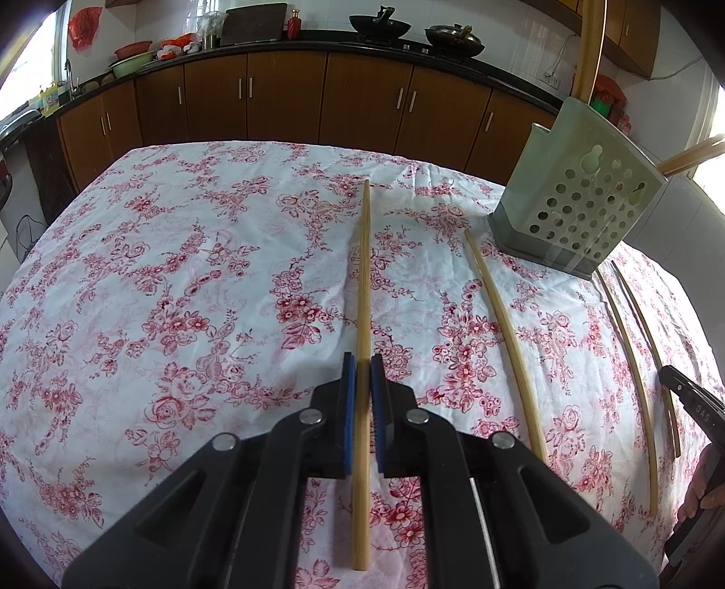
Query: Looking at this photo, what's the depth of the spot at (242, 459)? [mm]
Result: The camera is 60 millimetres from the spot at (242, 459).
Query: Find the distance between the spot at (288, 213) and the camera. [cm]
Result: 19.7 centimetres from the camera.
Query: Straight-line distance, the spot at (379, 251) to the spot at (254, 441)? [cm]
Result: My estimate is 14.3 centimetres.
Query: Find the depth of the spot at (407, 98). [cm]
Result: That's 101.4 centimetres.
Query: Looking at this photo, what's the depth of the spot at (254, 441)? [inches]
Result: Estimated at 2.7 inches.
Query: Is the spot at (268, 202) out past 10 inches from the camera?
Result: No
